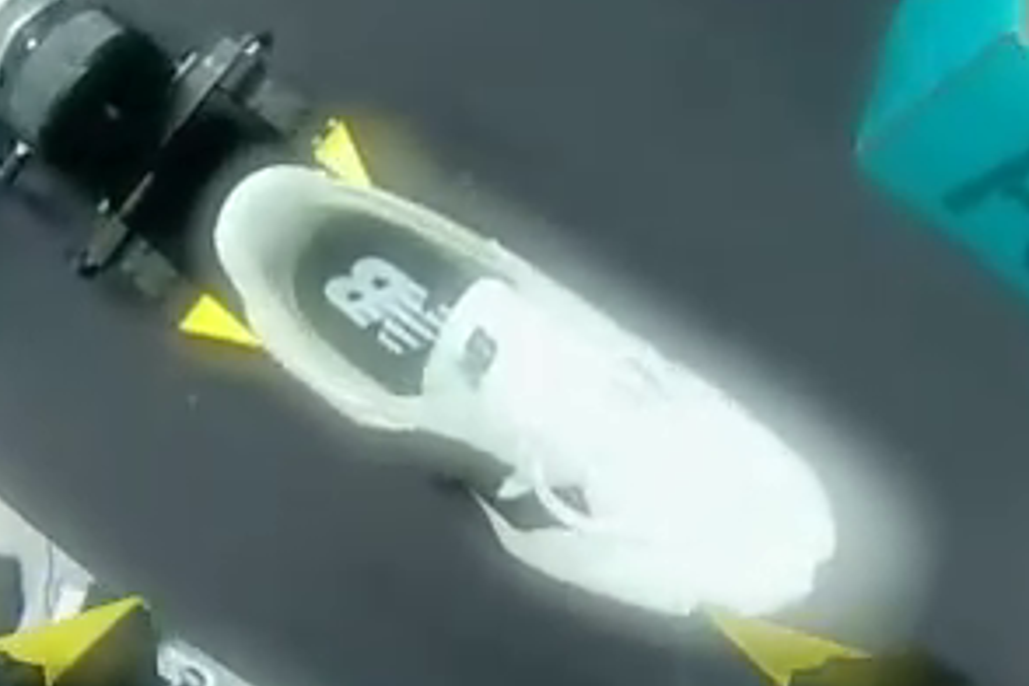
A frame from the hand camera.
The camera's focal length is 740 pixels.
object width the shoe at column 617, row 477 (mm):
79
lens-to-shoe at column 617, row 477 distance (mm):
270
